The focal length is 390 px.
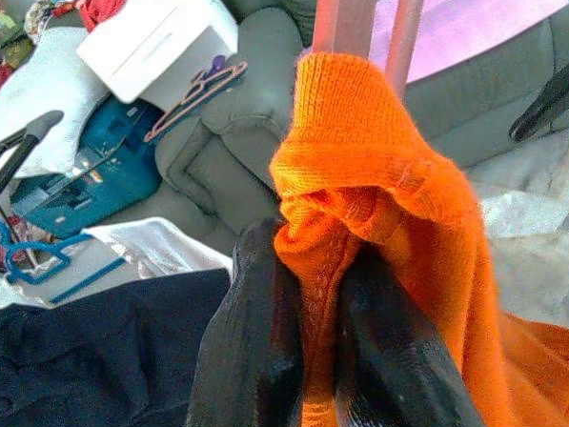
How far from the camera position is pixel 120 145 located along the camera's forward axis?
43.95 inches

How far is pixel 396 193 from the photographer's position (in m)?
0.062

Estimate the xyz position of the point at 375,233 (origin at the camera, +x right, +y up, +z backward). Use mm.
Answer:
(16, -4, -67)

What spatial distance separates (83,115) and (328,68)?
48.45 inches

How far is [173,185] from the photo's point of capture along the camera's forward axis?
3.835ft

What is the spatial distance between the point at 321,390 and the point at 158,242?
0.518 meters

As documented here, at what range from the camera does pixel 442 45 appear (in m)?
0.826

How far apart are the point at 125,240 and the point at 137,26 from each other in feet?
2.415

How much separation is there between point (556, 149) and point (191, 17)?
3.400 ft

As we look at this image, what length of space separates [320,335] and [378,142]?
37mm

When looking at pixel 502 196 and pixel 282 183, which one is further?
pixel 502 196

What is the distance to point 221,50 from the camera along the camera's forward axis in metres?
1.134

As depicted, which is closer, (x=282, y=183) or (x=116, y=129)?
(x=282, y=183)

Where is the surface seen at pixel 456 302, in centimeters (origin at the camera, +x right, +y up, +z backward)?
(3.2, -1.7, -7.1)

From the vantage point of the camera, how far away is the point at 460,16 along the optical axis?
828mm

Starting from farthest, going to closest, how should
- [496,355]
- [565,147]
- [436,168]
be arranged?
[565,147], [496,355], [436,168]

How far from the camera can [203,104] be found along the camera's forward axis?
1.039 meters

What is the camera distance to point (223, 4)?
4.342ft

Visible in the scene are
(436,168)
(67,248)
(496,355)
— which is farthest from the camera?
(67,248)

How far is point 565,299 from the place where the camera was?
81.5 centimetres

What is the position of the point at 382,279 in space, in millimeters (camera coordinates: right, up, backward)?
(17, -12, -68)

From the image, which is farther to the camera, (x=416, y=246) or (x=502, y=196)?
(x=502, y=196)

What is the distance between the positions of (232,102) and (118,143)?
0.378 m
